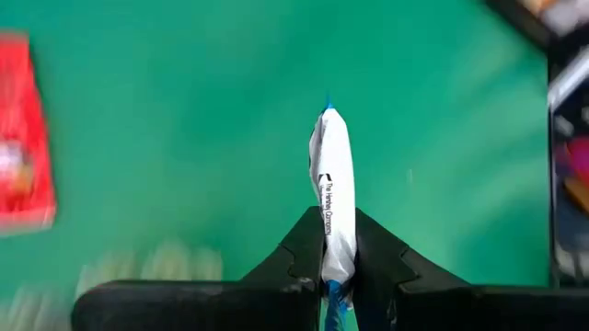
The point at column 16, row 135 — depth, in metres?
It's about 0.192 metres away.
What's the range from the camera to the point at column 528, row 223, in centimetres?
It's roughly 39.0 centimetres from the lens.
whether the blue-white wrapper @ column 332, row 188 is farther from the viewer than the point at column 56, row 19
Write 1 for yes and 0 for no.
0
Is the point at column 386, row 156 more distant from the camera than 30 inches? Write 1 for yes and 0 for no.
0
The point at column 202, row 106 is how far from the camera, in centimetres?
Roughly 25.5 centimetres.
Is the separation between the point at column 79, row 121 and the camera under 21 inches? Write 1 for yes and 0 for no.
1
